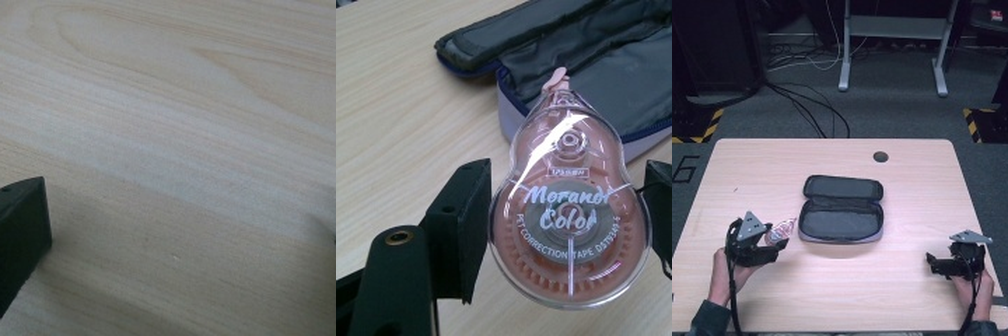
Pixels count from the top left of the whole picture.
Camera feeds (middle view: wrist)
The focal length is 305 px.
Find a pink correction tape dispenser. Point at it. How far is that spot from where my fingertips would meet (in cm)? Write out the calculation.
Where the fingertips would meet: at (569, 188), depth ≈ 11.4 cm
Pink correction tape dispenser: at (569, 210), depth ≈ 7.9 cm
Ahead = object depth − fingertip depth = 7.9 − 11.4 = -3.5 cm
Right of the fingertips ≈ -0.3 cm
Down from the fingertips ≈ 0.3 cm
Distance = √(ahead² + right² + down²) = √((-3.5)² + (-0.3)² + 0.3²) = 3.5 cm
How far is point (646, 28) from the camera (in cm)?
29.4
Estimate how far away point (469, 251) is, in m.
0.08
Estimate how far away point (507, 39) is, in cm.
23.9
